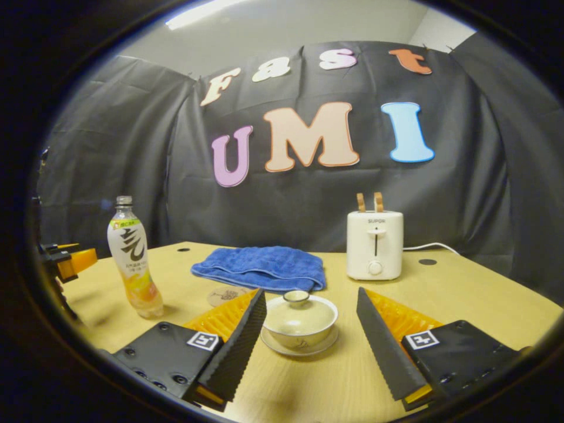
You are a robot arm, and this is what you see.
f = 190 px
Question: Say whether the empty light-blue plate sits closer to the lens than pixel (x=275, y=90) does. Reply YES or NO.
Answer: I don't see an empty light-blue plate.

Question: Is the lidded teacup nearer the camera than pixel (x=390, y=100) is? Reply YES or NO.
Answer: YES

